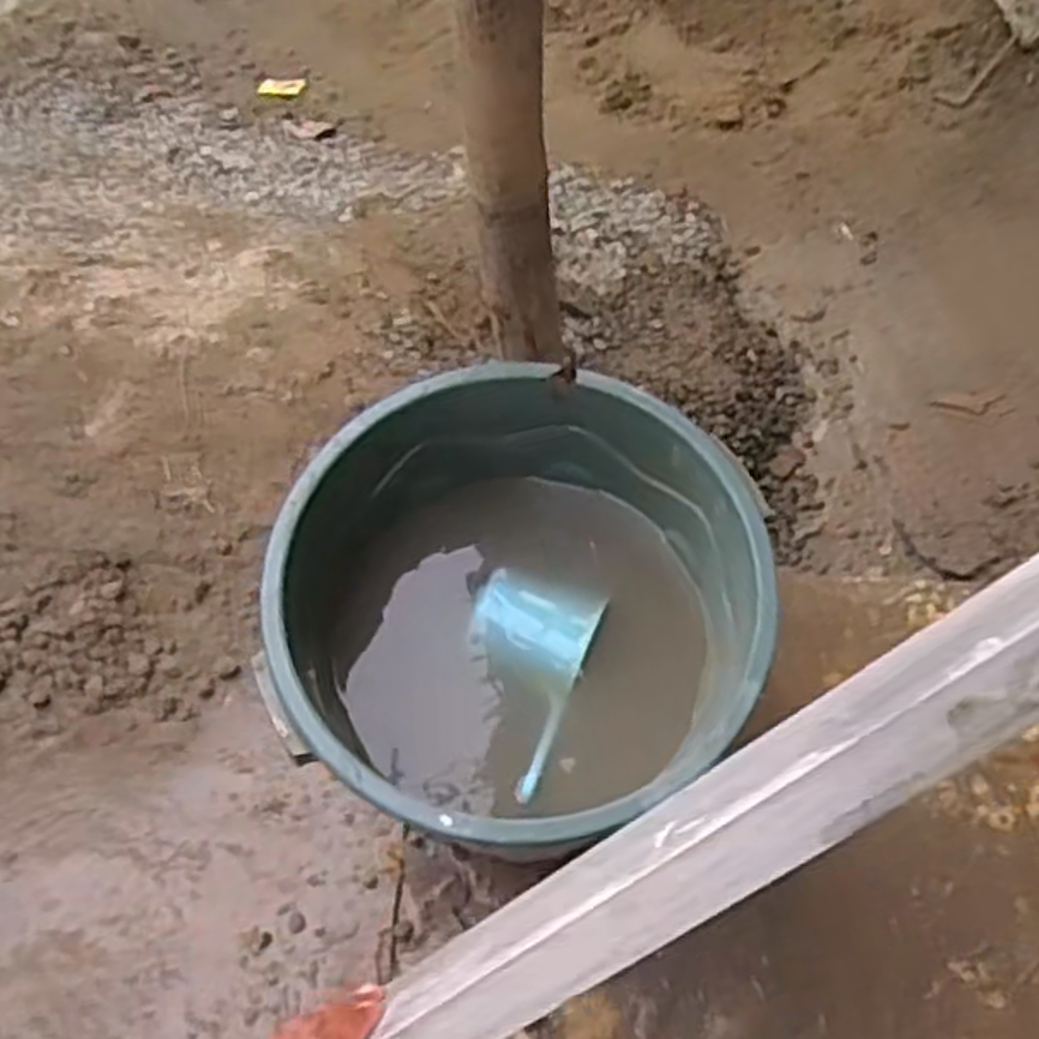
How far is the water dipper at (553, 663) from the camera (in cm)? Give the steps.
Edges: (596, 597), (516, 800)
Actual size ≈ 24.6 cm
Size in the image = √((596 - 516)² + (800 - 597)²) = 218 px
Focal length ≈ 1070 px
Distance from the camera = focal length · actual size / size in the image = 1070 · 24.6 / 218 = 120.7 cm
